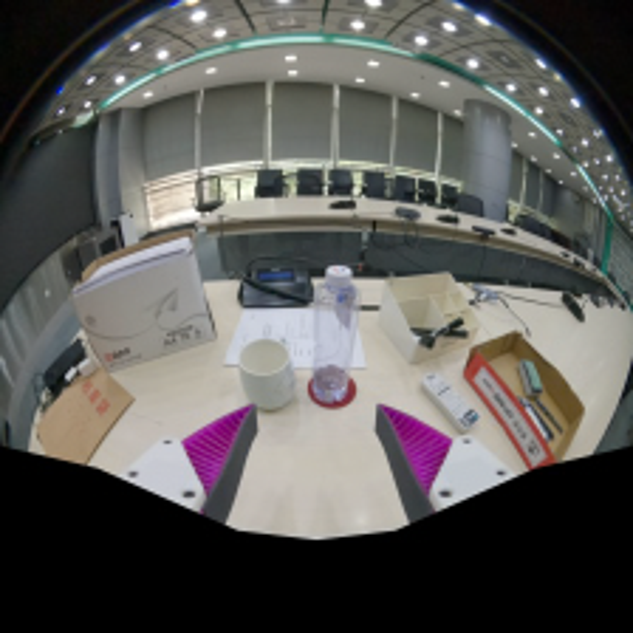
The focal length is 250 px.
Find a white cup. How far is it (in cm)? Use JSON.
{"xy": [275, 380], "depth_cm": 35.4}
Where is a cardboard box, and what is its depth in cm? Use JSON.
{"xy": [490, 371], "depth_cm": 39.1}
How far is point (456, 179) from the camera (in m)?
4.860
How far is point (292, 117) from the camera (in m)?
3.661
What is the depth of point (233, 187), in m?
4.292
